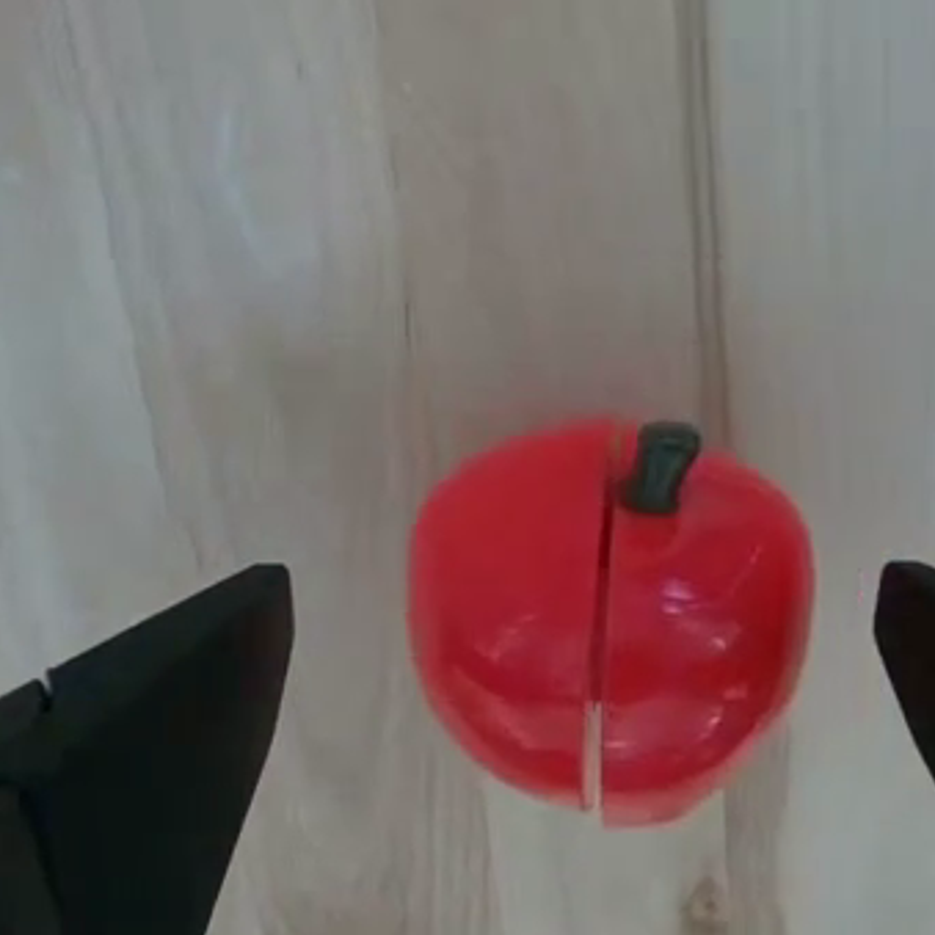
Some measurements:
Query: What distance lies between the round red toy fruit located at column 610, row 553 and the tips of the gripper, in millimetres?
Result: 10 mm in a straight line.
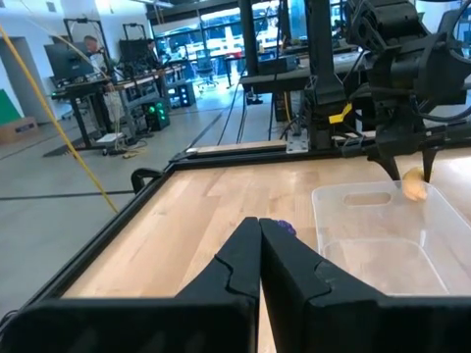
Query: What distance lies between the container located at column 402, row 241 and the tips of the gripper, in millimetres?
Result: 364 mm in a straight line.
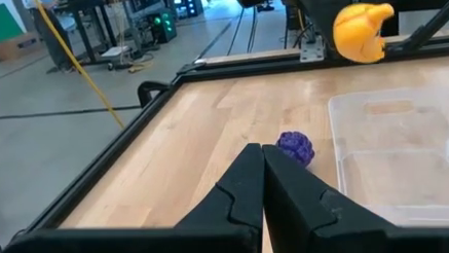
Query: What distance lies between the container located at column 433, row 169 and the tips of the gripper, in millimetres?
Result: 337 mm in a straight line.
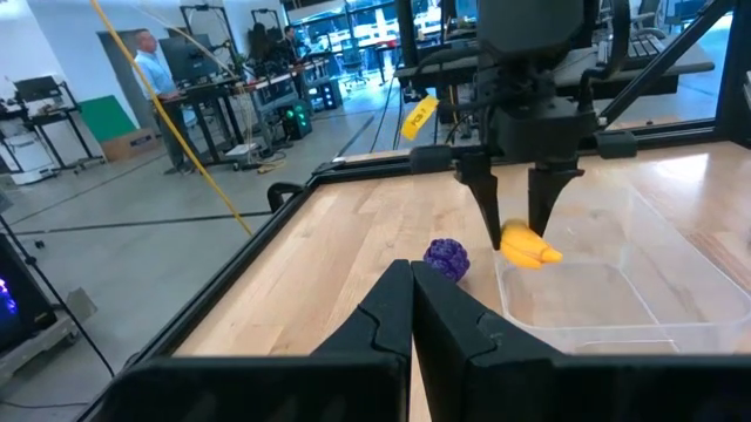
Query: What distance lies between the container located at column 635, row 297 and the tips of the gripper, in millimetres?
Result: 323 mm in a straight line.
